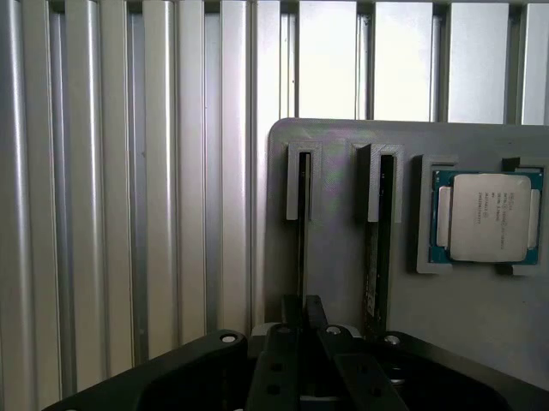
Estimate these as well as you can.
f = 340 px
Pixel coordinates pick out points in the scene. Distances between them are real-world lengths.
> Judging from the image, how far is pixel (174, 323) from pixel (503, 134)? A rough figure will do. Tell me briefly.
approx 20 cm
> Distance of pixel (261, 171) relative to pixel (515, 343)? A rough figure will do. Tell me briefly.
About 16 cm, straight-line.
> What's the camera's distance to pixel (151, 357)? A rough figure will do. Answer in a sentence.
The camera is 18 cm from pixel (151, 357).
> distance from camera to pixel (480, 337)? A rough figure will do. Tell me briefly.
17 cm or so.
